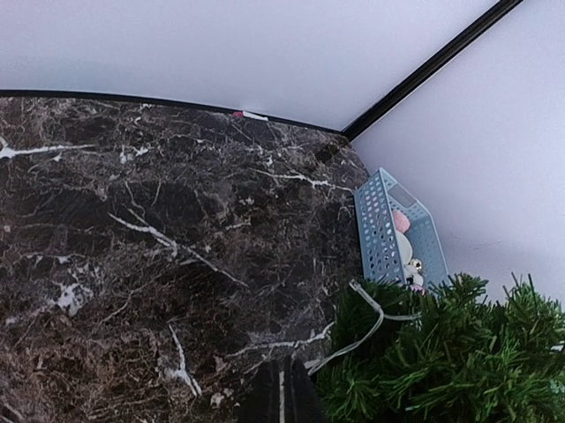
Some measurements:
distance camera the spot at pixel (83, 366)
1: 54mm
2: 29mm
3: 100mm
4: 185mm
4
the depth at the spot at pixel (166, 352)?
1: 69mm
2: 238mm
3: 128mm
2
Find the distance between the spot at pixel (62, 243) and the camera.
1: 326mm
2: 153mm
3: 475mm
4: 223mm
4
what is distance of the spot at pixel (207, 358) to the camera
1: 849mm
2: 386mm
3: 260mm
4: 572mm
3
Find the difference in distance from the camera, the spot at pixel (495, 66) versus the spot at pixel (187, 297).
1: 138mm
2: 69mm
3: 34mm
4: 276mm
4
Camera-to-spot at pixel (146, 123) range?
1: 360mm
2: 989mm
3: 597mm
1
